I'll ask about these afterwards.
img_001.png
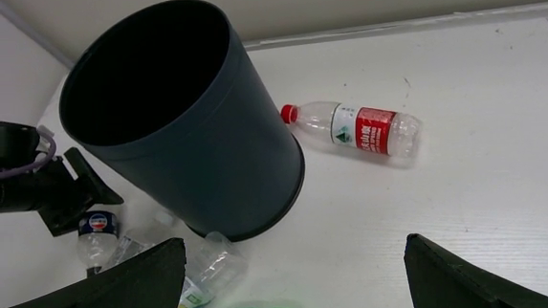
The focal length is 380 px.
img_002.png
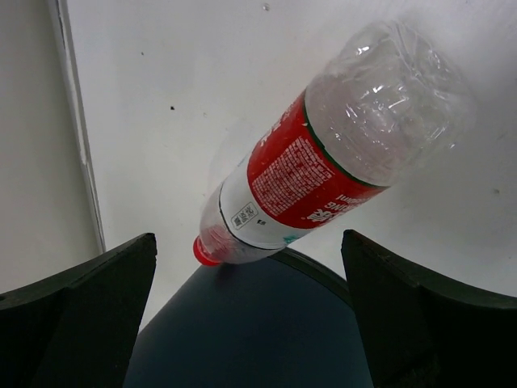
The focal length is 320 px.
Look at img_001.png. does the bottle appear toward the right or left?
right
